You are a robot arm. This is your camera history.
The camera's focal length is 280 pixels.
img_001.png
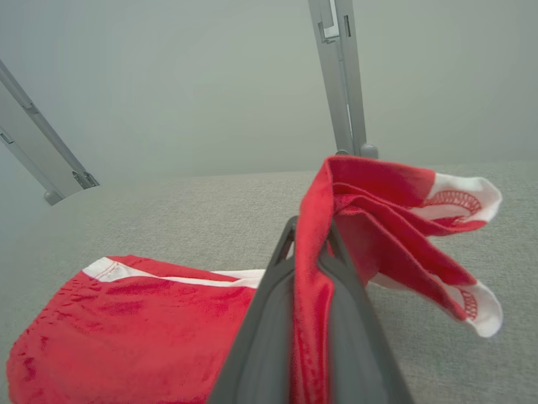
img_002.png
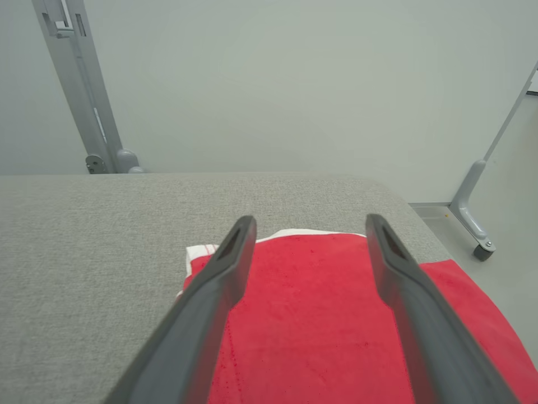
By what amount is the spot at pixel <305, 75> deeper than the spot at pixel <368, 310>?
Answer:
32cm.
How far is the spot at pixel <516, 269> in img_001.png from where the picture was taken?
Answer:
17cm.
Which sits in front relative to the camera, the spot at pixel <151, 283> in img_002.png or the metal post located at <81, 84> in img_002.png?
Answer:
The spot at pixel <151, 283> in img_002.png.
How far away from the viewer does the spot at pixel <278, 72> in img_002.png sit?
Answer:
52cm.
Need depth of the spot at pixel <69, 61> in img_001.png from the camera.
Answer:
72cm.
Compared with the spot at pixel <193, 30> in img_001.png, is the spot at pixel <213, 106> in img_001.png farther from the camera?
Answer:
Yep.
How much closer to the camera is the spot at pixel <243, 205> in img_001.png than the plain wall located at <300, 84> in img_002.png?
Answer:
19cm.
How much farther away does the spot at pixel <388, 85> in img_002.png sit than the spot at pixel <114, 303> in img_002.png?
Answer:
32cm.
